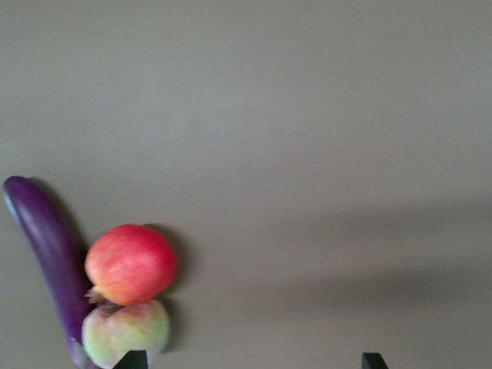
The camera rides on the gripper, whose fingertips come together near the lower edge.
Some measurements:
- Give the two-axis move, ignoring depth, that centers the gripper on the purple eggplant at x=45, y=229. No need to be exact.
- 9 inches left and 1 inch up
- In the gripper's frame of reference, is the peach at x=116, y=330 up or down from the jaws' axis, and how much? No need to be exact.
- 2 inches down
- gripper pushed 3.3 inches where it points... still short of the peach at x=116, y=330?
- yes
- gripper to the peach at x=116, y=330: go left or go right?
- left
